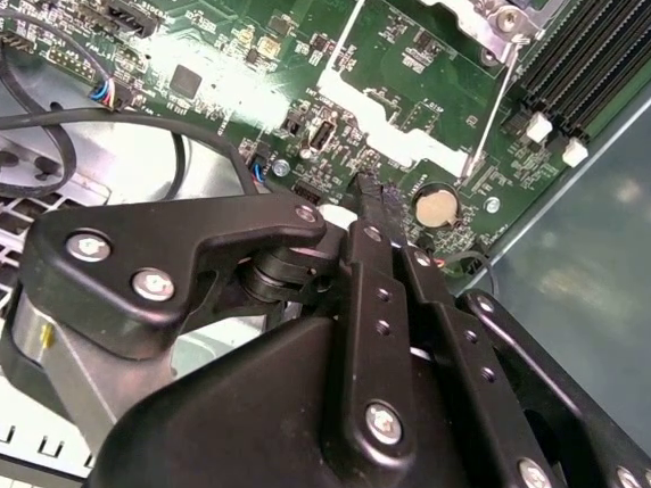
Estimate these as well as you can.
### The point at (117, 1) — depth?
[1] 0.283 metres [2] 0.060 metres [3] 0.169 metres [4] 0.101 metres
[3] 0.169 metres

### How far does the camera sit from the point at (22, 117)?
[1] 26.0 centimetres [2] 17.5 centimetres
[2] 17.5 centimetres

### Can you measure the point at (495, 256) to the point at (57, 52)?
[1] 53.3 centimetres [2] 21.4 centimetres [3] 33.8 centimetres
[2] 21.4 centimetres

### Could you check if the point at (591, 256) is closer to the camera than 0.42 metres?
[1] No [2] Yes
[2] Yes

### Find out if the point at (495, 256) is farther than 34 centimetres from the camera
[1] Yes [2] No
[2] No

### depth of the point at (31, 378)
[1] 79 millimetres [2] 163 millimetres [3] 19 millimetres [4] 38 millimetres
[1] 79 millimetres

